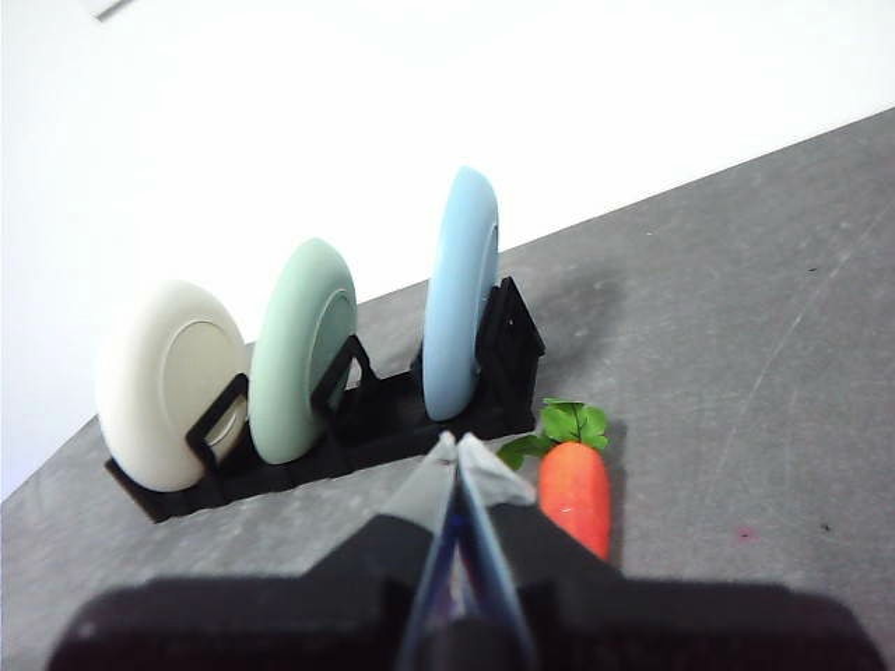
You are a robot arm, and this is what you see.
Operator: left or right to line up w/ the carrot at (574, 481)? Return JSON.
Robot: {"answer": "right"}
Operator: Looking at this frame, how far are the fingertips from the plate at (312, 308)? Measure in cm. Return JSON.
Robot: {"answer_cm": 36.0}
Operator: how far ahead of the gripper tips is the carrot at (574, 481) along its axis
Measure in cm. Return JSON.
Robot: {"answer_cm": 18.9}
